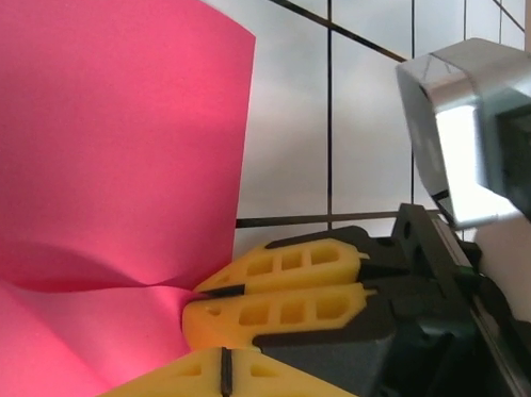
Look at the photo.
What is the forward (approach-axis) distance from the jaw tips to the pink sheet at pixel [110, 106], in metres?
Ignoring sideways offset, the pink sheet at pixel [110, 106] is ahead of the fingertips along the tool axis by 0.068 m.
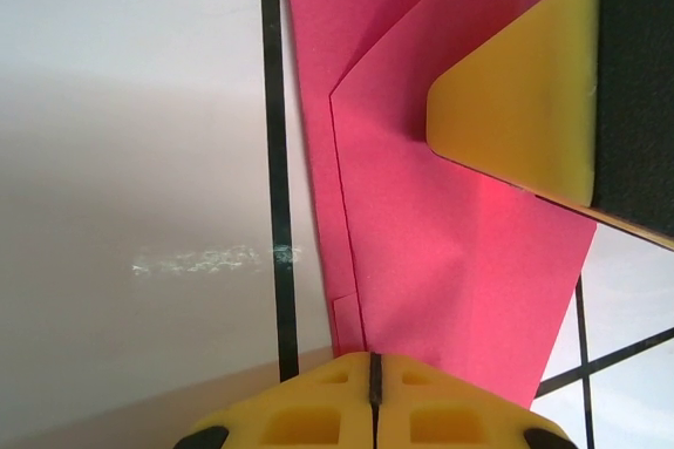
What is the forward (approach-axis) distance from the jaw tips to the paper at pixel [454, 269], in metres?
Ignoring sideways offset, the paper at pixel [454, 269] is ahead of the fingertips along the tool axis by 0.025 m.
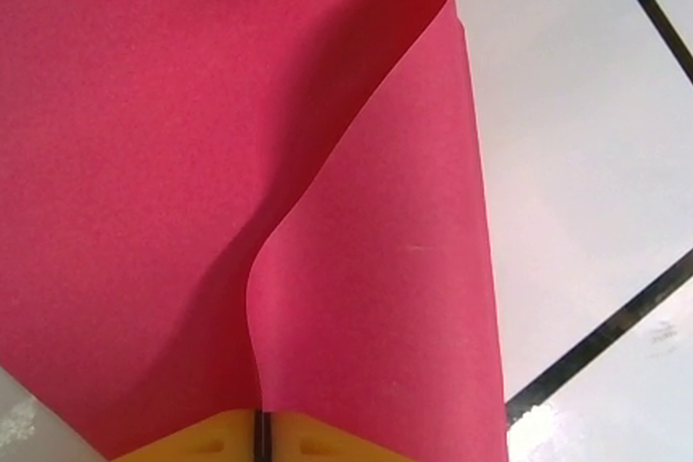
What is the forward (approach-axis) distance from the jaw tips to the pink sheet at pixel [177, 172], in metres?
Ignoring sideways offset, the pink sheet at pixel [177, 172] is ahead of the fingertips along the tool axis by 0.025 m.
